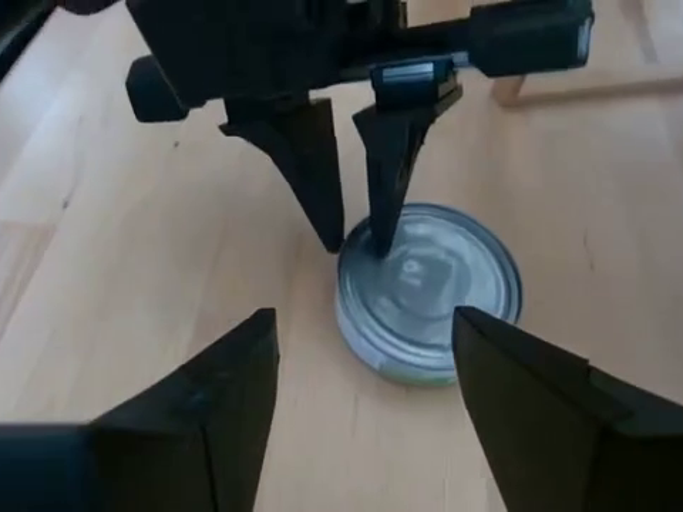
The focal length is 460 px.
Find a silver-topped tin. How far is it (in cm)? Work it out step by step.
Location: (448, 268)
Edge pixels: (355, 352), (483, 227)
Size in pixels = √((483 − 355)² + (352 − 227)²) = 179 px
True size ≈ 8.6 cm
Depth = focal length × true size / size in pixels = 460 × 8.6 / 179 = 22.1 cm
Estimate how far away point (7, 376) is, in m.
0.222
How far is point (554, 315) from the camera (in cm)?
24.5
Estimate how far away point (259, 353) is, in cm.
8.4
